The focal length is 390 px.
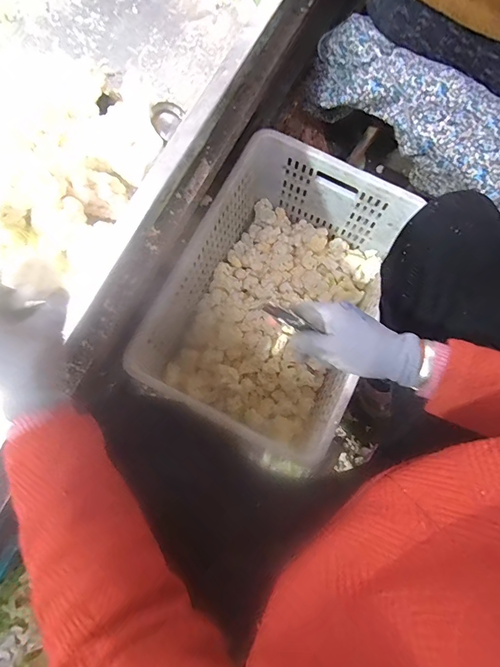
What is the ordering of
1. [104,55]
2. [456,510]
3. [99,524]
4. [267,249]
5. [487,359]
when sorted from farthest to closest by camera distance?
[267,249], [104,55], [487,359], [99,524], [456,510]

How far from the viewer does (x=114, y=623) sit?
271 mm

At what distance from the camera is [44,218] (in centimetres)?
47.1

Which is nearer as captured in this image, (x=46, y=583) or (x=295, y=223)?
(x=46, y=583)

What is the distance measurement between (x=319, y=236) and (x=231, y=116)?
13.58 inches

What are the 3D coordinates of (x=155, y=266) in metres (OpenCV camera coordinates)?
(-0.133, -0.094, 0.548)

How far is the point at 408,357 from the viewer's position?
37.5 centimetres

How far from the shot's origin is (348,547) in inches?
9.24

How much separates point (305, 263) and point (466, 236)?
468 mm

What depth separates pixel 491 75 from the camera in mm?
599

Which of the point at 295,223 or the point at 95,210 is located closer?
the point at 95,210

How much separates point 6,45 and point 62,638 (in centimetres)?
81.0

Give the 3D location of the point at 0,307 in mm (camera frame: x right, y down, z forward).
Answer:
(-211, -22, 330)

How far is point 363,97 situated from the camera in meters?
0.64

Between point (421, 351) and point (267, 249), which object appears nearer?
point (421, 351)

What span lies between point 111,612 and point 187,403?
335 millimetres

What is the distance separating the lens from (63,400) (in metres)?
0.34

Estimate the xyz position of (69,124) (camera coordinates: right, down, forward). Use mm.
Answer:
(-243, -281, 525)

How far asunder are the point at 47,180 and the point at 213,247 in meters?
0.35

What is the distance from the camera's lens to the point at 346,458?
2.729ft

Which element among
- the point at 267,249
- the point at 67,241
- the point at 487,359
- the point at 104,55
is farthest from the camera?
the point at 267,249

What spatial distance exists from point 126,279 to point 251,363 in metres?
0.36

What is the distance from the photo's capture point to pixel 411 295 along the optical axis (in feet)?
1.52
